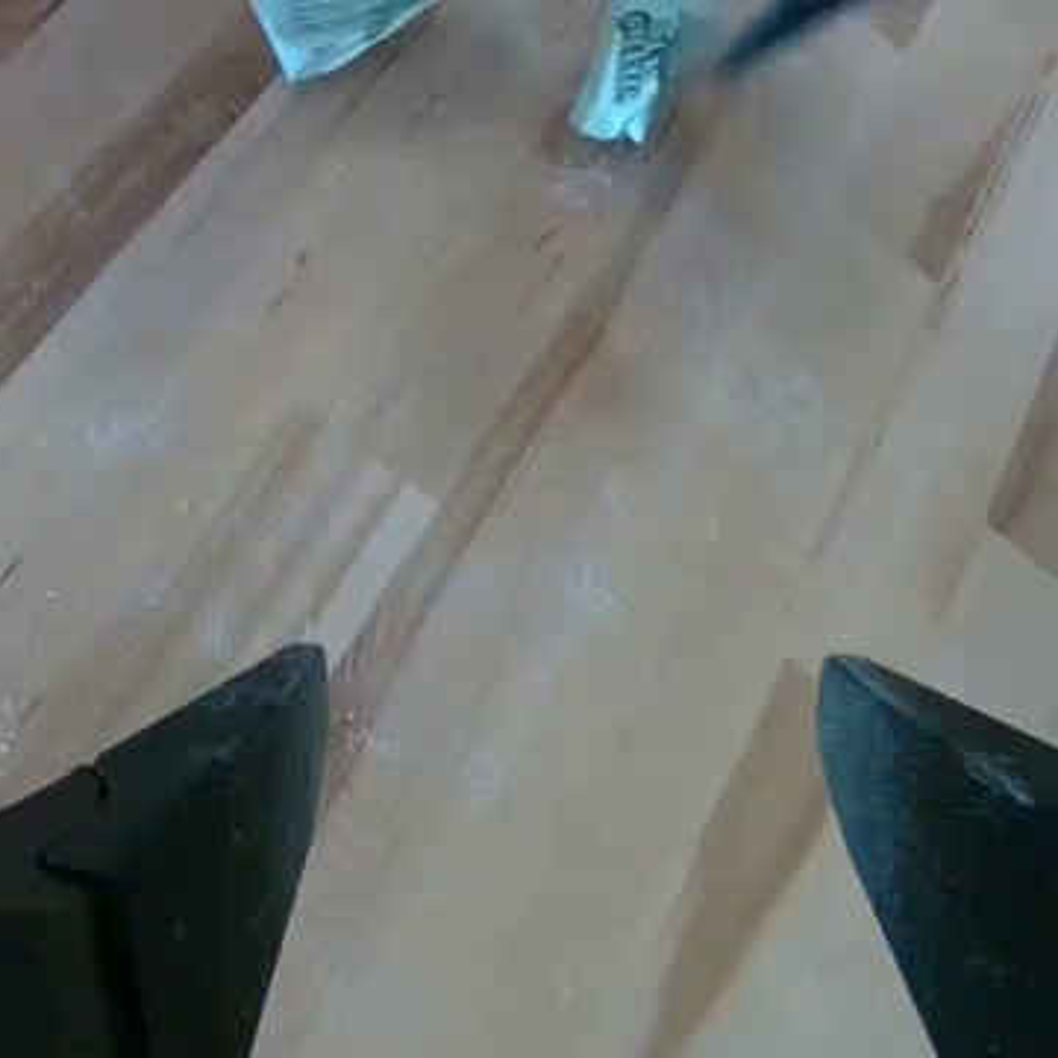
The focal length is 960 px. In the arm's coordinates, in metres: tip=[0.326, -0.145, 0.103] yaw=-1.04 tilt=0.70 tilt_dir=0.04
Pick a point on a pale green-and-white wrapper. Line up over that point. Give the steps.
Pale green-and-white wrapper: pixel (606, 116)
Where the gripper would land: (372, 743)
Gap right in the image ≈ 0.052 m
Gap up in the image ≈ 0.158 m
Image right, in the arm's axes = (cos(yaw), sin(yaw)) = (cos(-1.04), sin(-1.04)) = (0.506, -0.862)
Image up, in the arm's axes = (-sin(yaw), cos(yaw)) = (0.862, 0.506)
Move = gap right × image right + gap up × image up = 0.052 × (0.506, -0.862) + 0.158 × (0.862, 0.506) = (0.163, 0.035) m
New position = tip + move = (0.326, -0.145) + (0.163, 0.035) = (0.489, -0.110) m
Length of the move = √(0.163² + 0.035²) = 0.167 m
Lined up to begin with (within 0.02 m)? 0.167 ≥ 0.02, so no
